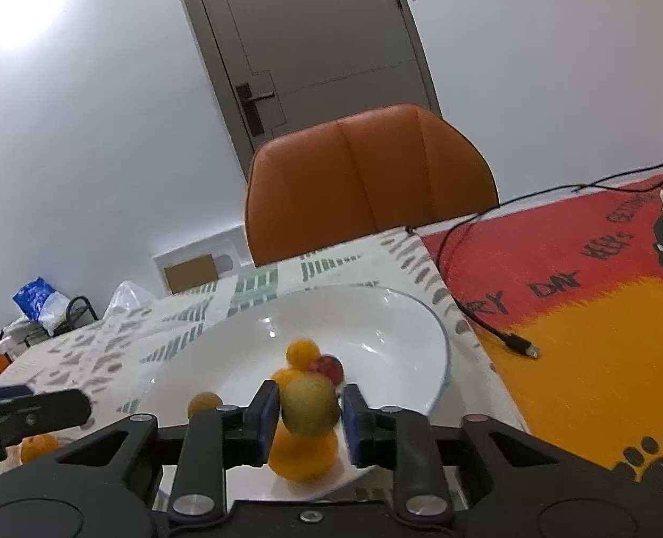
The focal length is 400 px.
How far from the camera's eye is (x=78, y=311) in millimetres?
1699

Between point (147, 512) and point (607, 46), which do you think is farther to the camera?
point (607, 46)

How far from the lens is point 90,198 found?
1606mm

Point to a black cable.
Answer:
(516, 343)

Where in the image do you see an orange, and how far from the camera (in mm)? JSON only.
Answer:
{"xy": [303, 455], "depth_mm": 181}

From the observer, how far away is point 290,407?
125mm

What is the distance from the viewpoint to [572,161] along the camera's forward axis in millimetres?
828

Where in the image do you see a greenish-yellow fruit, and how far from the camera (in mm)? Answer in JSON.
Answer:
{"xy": [309, 405], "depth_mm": 124}

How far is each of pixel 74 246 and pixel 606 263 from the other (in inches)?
80.85

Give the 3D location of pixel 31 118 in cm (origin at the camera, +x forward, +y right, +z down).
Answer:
(141.9, -143.6, -77.1)

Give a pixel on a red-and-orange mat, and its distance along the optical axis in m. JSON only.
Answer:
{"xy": [593, 317], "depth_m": 0.252}

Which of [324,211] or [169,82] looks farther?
[169,82]

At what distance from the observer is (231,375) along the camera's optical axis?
0.959 ft

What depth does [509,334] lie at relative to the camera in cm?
25.8

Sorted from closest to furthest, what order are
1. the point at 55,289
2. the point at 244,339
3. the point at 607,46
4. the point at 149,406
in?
the point at 149,406
the point at 244,339
the point at 607,46
the point at 55,289

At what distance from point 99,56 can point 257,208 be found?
1428 millimetres

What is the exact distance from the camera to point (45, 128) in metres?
1.453

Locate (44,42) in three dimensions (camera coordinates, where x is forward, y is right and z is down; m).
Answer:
(1.295, -1.343, -1.131)

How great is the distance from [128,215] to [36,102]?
79.3cm

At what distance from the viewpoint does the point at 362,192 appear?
2.544 feet

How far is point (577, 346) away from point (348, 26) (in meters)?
1.631
